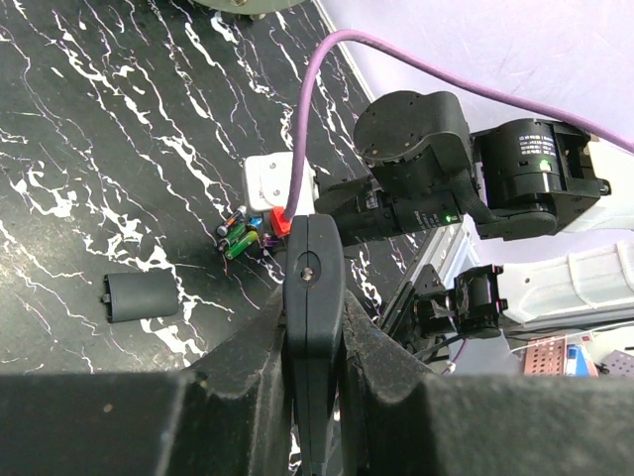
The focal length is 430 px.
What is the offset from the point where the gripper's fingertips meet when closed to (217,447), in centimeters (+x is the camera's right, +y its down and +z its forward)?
(-1.1, 0.4, -10.2)

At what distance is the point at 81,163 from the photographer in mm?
347

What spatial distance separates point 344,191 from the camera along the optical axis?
0.364m

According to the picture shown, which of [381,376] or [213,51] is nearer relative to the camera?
[381,376]

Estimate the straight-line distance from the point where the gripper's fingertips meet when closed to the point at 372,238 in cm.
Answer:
22.3

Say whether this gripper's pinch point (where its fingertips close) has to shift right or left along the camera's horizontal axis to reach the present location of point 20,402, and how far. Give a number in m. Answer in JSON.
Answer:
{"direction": "left", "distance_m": 0.022}

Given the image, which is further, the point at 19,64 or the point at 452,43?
the point at 452,43

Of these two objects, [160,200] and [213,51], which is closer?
[160,200]

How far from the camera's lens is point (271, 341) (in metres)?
0.094

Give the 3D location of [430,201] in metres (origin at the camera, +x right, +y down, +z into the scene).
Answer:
(0.086, -0.027, 0.325)

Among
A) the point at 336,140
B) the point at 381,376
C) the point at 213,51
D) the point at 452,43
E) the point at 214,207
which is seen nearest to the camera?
the point at 381,376

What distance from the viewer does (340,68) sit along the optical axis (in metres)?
0.687

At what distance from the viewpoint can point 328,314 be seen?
95mm

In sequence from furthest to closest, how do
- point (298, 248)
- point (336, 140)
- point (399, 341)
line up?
1. point (336, 140)
2. point (399, 341)
3. point (298, 248)

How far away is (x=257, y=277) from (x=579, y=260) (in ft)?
1.182

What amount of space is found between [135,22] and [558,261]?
0.527 m

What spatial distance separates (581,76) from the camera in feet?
2.039

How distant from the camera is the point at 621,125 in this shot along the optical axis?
2.060 feet

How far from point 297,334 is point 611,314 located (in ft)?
2.706

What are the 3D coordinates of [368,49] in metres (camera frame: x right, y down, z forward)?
(0.089, -0.330, 0.749)

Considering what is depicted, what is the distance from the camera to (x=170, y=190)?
401 millimetres

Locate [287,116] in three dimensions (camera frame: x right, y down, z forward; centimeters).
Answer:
(-3.8, -15.7, 55.6)

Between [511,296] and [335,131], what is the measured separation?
0.328 meters

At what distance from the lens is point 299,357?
9.6 cm

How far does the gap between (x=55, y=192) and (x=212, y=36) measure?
0.897 feet

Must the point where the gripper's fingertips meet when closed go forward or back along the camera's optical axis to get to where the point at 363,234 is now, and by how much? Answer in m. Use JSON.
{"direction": "forward", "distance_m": 0.213}
